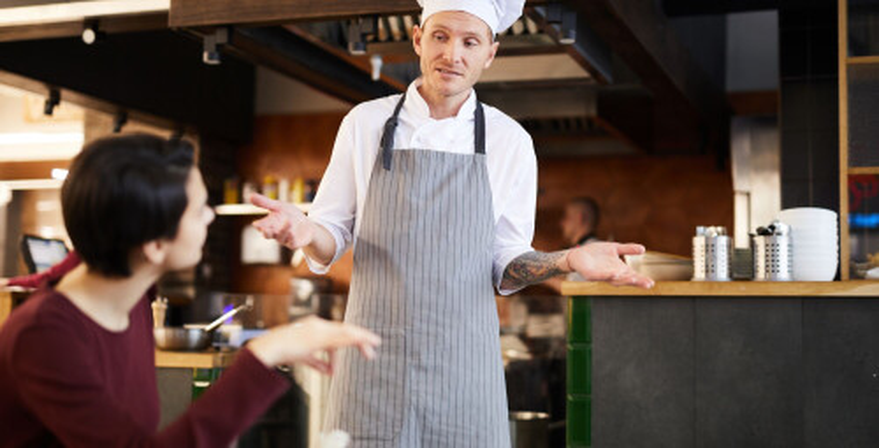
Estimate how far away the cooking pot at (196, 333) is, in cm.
437.9
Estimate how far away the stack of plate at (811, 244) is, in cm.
367.6
